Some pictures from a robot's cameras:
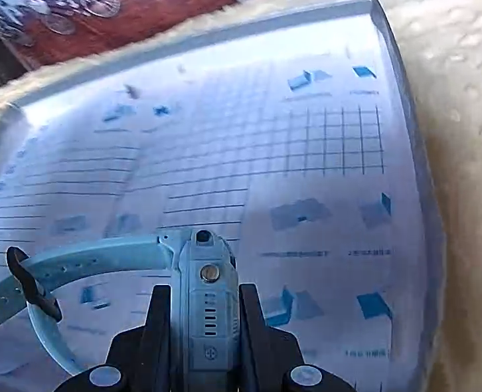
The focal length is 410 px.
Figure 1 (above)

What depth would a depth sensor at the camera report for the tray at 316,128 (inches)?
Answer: Looks like 8.6 in.
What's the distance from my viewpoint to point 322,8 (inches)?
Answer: Roughly 9.4 in.
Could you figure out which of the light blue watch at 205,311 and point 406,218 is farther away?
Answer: The farther one is point 406,218.
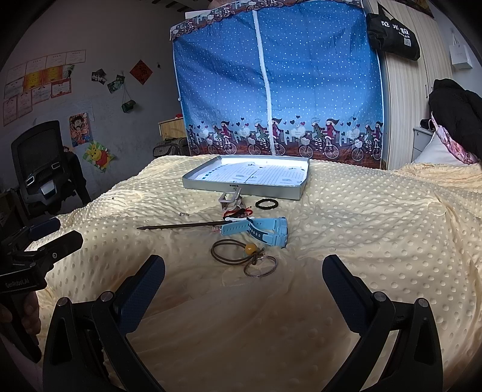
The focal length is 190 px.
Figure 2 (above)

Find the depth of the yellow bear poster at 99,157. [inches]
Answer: Estimated at 67.7 in.
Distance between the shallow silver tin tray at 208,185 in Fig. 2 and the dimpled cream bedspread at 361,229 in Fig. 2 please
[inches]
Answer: roughly 15.4 in
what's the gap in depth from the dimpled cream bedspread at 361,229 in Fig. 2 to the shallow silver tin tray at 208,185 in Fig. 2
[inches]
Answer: It's 9.0 in deeper.
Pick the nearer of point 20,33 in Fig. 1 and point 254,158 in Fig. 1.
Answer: Point 254,158 in Fig. 1, I think.
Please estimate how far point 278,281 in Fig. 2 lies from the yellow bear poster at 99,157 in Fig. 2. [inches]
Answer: About 95.8 in.
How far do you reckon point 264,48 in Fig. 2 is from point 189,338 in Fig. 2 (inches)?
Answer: Straight line: 54.9 in.
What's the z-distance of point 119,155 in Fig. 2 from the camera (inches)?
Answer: I'd estimate 77.7 in.
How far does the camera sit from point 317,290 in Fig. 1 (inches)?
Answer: Maybe 6.4 in.
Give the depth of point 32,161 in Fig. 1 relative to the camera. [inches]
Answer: Its depth is about 12.3 in.
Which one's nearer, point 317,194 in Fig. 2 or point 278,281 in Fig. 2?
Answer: It's point 278,281 in Fig. 2.
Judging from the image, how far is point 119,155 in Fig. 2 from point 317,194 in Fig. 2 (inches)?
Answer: ~96.1 in
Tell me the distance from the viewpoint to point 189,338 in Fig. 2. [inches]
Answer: Estimated at 5.7 in.
